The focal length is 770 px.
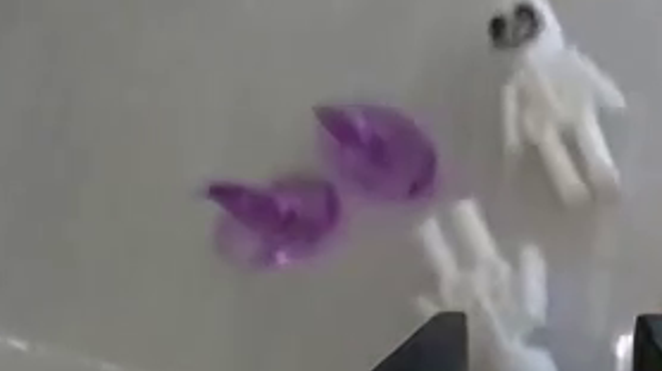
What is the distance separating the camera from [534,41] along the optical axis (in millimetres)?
117

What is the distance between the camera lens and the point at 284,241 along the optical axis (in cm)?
13.7

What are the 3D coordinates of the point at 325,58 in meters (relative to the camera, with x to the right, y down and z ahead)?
(0.000, -0.023, 0.145)

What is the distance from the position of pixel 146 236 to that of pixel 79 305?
1.8 cm

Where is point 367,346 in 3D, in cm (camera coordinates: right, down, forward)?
(0.6, 2.6, 12.6)

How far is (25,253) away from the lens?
164mm

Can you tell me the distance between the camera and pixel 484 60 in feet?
0.427

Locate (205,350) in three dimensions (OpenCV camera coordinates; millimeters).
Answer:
(-21, 29, 140)

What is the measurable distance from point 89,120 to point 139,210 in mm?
24

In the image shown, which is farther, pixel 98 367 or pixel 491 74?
pixel 98 367

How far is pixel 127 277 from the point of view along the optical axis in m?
0.151

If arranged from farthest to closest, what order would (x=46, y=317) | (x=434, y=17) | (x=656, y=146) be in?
1. (x=46, y=317)
2. (x=434, y=17)
3. (x=656, y=146)

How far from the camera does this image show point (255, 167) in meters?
0.145

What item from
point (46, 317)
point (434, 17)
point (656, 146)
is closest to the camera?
point (656, 146)

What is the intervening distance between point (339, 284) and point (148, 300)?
0.123 feet

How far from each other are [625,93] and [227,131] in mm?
72

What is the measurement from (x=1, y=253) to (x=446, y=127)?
0.305ft

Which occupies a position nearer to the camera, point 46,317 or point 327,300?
point 327,300

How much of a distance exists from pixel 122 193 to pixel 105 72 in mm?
27

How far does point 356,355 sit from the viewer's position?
127mm

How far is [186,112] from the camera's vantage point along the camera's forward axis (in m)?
0.156

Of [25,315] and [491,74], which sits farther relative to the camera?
[25,315]

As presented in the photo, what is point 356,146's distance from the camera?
136 millimetres
